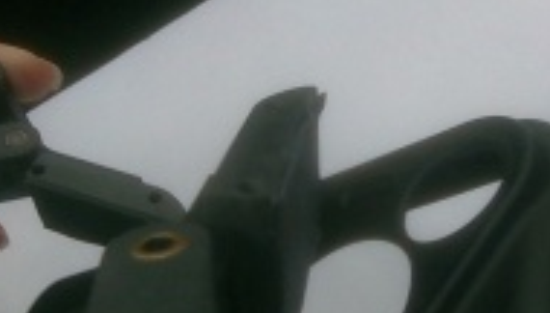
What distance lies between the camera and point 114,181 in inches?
6.35

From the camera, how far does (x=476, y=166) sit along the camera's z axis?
0.090 meters

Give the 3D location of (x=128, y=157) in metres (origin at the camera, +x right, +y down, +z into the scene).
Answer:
(-0.081, 0.000, 0.383)

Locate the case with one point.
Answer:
(499, 253)

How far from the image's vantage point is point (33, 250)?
357 mm

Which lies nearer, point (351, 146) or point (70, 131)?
point (351, 146)

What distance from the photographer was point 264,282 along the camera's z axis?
0.072m

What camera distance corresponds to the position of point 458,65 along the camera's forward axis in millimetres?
322

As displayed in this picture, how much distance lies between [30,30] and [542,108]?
0.849m

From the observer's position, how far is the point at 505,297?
72 mm

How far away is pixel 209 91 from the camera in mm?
398

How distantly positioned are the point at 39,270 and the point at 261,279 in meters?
0.296

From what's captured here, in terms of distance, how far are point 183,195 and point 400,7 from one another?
0.567 feet

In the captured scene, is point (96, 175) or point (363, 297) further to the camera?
point (363, 297)

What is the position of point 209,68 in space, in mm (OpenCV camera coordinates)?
(-41, -58, 418)

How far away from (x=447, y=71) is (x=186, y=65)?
0.184 meters

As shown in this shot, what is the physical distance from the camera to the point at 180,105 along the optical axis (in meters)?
0.400
